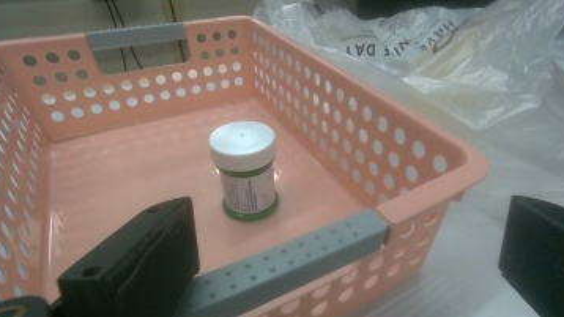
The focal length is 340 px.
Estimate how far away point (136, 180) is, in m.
0.26
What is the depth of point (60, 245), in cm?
21.3
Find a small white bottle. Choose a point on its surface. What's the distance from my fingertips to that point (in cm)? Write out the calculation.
Where the fingertips would meet: pixel (344, 212), depth ≈ 11.4 cm
Small white bottle: pixel (241, 141), depth ≈ 20.7 cm
Forward = object depth − fingertip depth = 20.7 − 11.4 = 9.3 cm
Right of the fingertips ≈ -5.4 cm
Down from the fingertips ≈ -3.7 cm
Distance = √(forward² + right² + down²) = √(9.3² + (-5.4)² + (-3.7)²) = 11.4 cm
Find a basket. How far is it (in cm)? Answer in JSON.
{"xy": [95, 136], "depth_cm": 30.9}
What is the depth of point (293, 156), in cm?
29.0
